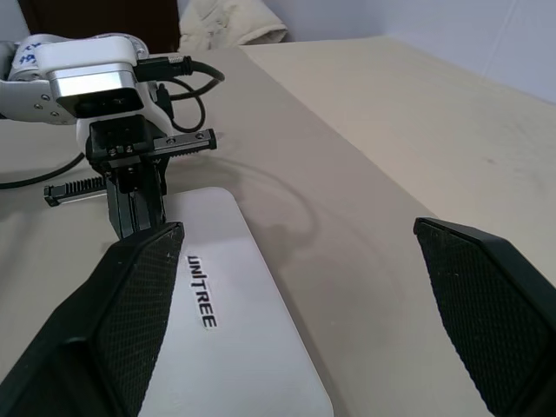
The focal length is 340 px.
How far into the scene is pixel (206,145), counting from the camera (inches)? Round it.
Roughly 10 in.
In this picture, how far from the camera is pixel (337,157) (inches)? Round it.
It's 15 in away.
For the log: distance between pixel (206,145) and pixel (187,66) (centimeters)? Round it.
Around 5 cm, point to point.
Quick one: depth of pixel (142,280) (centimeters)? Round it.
Estimated at 7 cm.
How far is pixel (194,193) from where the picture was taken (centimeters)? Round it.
It's roughly 31 cm from the lens.
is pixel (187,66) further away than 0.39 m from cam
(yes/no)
No
